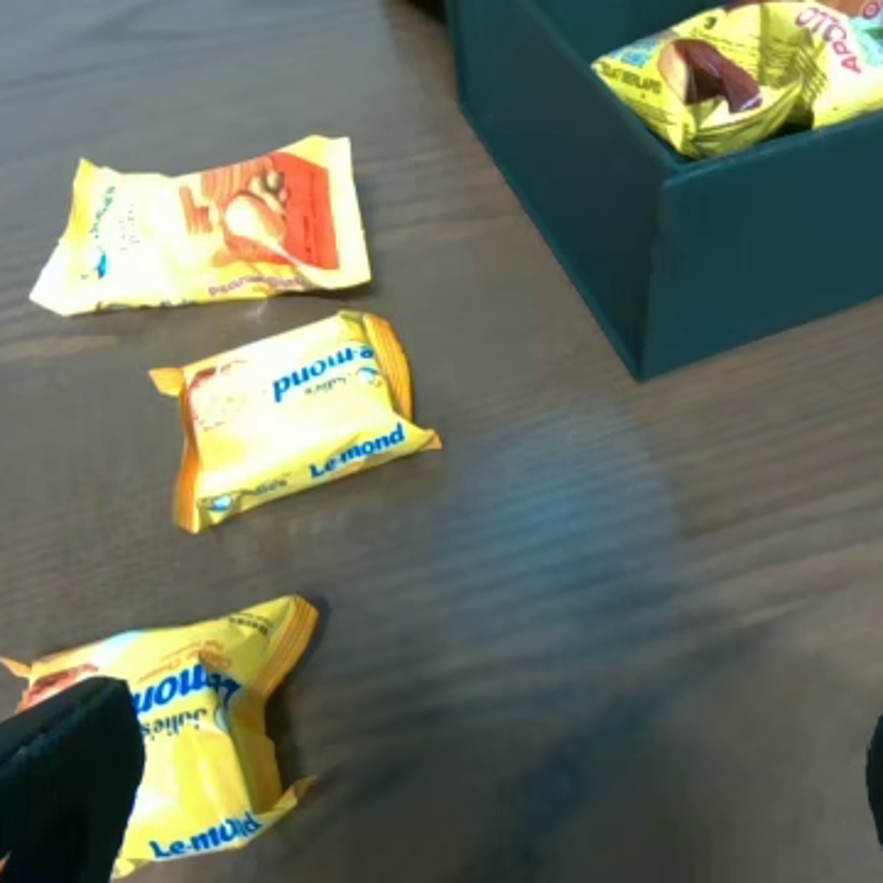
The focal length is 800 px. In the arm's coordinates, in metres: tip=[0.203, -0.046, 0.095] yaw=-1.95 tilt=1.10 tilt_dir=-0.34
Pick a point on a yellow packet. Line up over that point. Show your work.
Yellow packet: pixel (293, 403)
Going straight down, the gripper lands at: (529, 873)
Error right in the picture ≈ -0.067 m
Error up in the picture ≈ 0.123 m
Picture right, in the arm's axes = (cos(yaw), sin(yaw)) = (cos(-1.95), sin(-1.95)) = (-0.370, -0.929)
Picture up, in the arm's axes = (-sin(yaw), cos(yaw)) = (0.929, -0.370)
Move = error right · picture right + error up · picture up = -0.067 · (-0.370, -0.929) + 0.123 · (0.929, -0.370) = (0.139, 0.017) m
Target = tip + move = (0.203, -0.046) + (0.139, 0.017) = (0.342, -0.029) m
Distance to move = √(0.139² + 0.017²) = 0.140 m
Lined up already (within 0.02 m)? 0.140 ≥ 0.02, so no
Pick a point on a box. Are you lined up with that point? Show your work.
Box: pixel (719, 248)
Going straight down, the gripper lands at: (529, 873)
Error right in the picture ≈ 0.058 m
Error up in the picture ≈ 0.149 m
Picture right, in the arm's axes = (cos(yaw), sin(yaw)) = (cos(-1.95), sin(-1.95)) = (-0.370, -0.929)
Picture up, in the arm's axes = (-sin(yaw), cos(yaw)) = (0.929, -0.370)
Move = error right · picture right + error up · picture up = 0.058 · (-0.370, -0.929) + 0.149 · (0.929, -0.370) = (0.117, -0.109) m
Target = tip + move = (0.203, -0.046) + (0.117, -0.109) = (0.320, -0.155) m
Distance to move = √(0.117² + (-0.109)²) = 0.160 m
Lined up (within 0.02 m)? 0.160 ≥ 0.02, so no
